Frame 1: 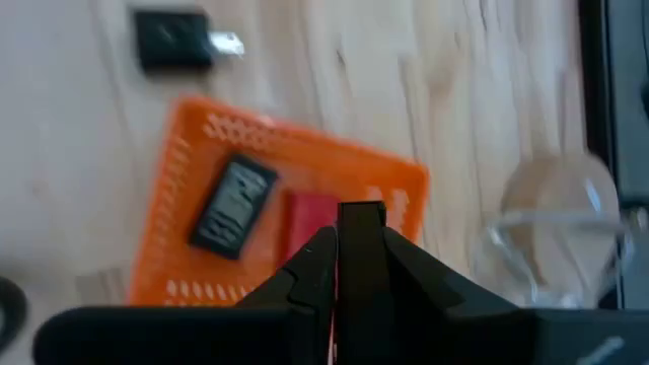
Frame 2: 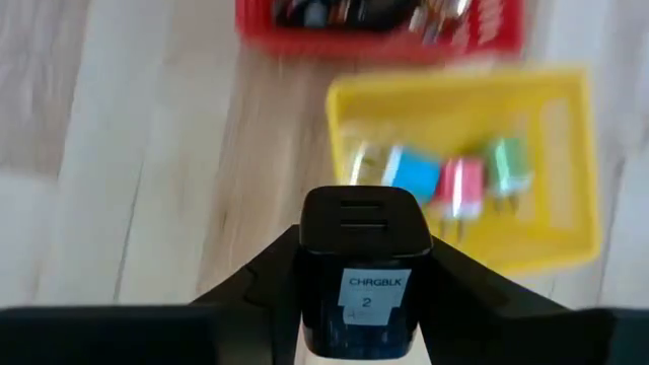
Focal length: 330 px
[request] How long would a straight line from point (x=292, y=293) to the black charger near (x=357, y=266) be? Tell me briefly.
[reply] Roughly 0.6 in in a straight line.
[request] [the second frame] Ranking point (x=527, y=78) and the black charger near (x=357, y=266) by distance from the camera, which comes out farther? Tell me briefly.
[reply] That's point (x=527, y=78).
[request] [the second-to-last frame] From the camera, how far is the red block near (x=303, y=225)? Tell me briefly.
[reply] Maybe 8.5 in.
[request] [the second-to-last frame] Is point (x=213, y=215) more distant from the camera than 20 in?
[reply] no
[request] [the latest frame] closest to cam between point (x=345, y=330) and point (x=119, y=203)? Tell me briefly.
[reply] The closer one is point (x=345, y=330).
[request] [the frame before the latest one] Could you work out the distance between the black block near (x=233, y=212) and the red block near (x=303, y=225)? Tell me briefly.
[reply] The distance is about 1.8 in.
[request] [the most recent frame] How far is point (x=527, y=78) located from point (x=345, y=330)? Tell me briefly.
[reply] It comes to 7.0 in.
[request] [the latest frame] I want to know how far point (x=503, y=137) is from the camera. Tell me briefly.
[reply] Estimated at 8.2 in.
